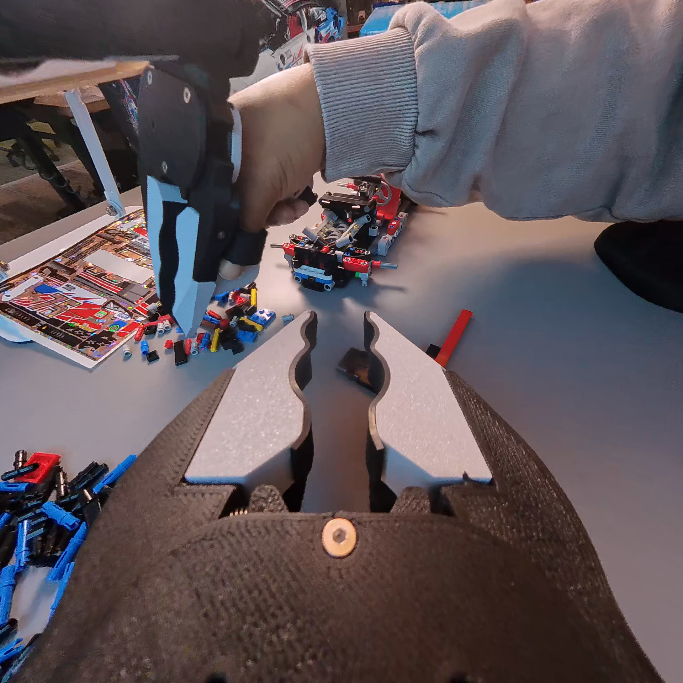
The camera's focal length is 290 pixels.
The range from the camera to pixel 660,85 is 17 cm.
Pixel 268,47 is at a depth of 44 cm.
The real-world distance between pixel 396,543 and pixel 665,388 is approximately 24 cm.
The estimated depth of pixel 8,129 from the camera is 112 cm.
The distance of pixel 268,47 from pixel 8,129 is about 141 cm.
The distance between the lens and pixel 665,388 is 18 cm.
